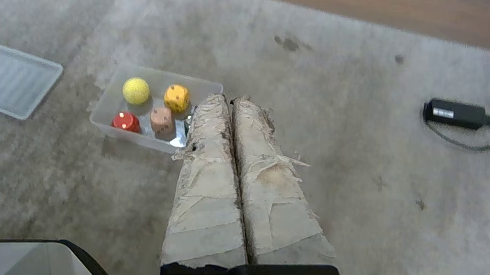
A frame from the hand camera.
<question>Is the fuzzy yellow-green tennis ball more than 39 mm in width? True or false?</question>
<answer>true</answer>
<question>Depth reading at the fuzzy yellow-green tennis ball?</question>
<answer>approx. 799 mm</answer>
